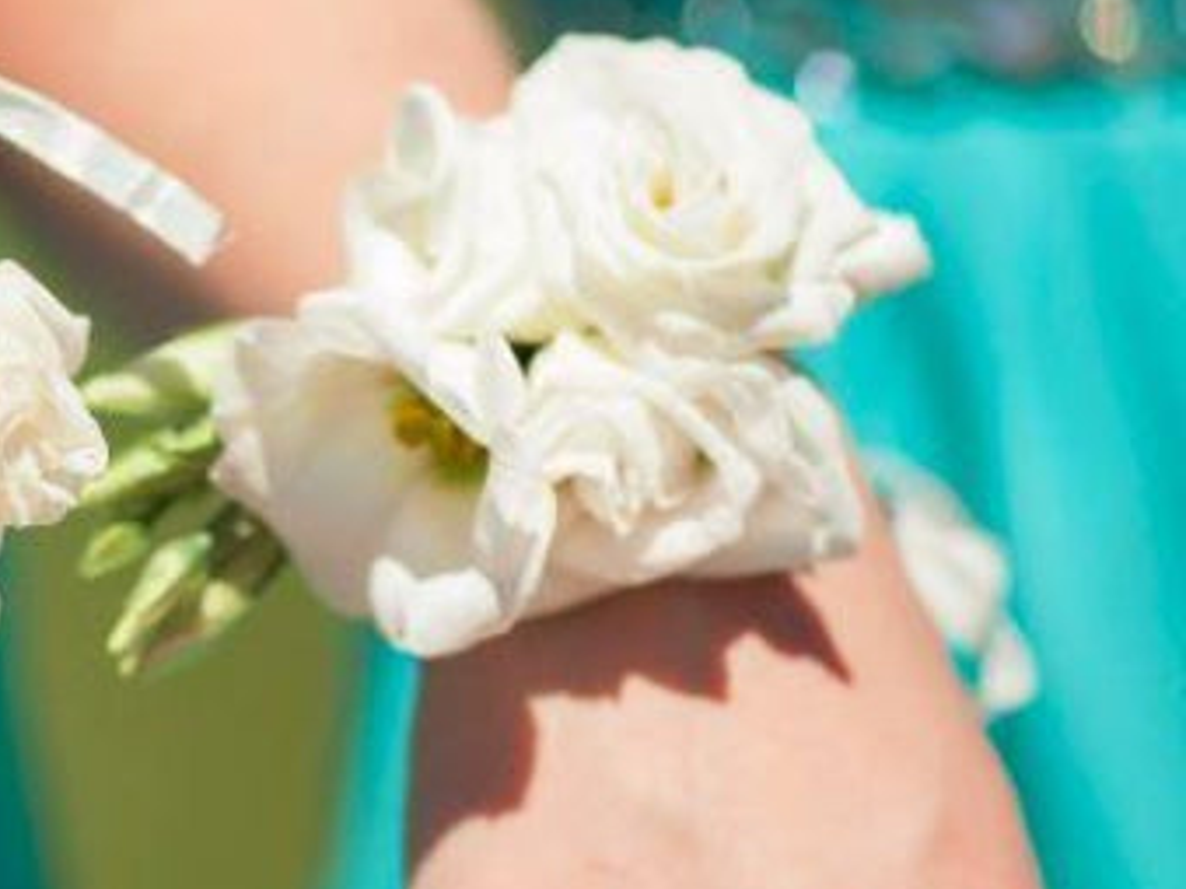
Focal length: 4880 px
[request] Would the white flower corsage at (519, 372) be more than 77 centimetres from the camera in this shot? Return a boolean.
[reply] false
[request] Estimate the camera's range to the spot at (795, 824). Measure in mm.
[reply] Roughly 556 millimetres.
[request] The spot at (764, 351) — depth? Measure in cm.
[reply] The depth is 56.6 centimetres.
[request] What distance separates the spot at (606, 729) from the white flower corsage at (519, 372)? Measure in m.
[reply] I get 0.044 metres.
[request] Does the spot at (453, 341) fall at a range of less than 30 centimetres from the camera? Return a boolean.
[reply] false
